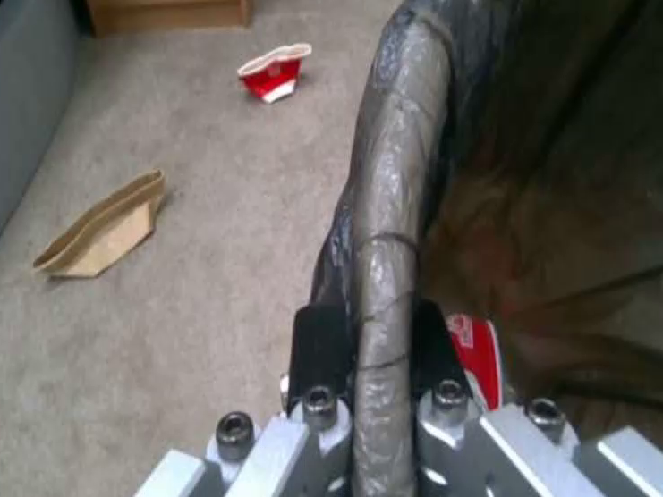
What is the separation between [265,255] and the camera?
2.330 ft

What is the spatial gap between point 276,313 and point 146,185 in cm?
28.7

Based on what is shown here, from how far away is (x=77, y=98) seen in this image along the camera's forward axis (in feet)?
3.154

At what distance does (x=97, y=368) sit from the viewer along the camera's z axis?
0.591m

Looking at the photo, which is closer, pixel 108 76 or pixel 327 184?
pixel 327 184

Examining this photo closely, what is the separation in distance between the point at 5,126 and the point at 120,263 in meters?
0.283

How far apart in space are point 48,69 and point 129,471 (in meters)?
0.669

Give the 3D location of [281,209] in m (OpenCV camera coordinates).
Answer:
(-0.088, -0.051, 0.771)

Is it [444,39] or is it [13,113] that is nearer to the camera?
[444,39]

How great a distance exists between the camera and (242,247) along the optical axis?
2.364ft

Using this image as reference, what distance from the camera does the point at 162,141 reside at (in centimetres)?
88.3

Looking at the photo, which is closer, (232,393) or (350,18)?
(232,393)

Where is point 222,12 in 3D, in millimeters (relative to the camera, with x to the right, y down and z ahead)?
(-286, -464, 1159)

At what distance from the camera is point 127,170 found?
0.831 metres

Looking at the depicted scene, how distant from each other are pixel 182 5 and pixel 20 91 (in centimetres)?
48.2

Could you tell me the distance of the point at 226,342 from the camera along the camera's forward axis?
61.7 centimetres

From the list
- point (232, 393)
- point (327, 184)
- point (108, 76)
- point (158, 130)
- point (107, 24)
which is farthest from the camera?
point (107, 24)

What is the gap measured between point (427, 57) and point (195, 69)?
102.0cm

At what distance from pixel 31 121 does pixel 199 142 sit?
0.304m

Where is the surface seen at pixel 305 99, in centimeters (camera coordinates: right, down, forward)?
(-5.7, -24.3, 96.7)

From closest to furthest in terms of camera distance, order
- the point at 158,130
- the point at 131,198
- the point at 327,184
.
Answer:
the point at 131,198 → the point at 327,184 → the point at 158,130

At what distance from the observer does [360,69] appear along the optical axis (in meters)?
1.035

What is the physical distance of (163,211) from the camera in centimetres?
76.7
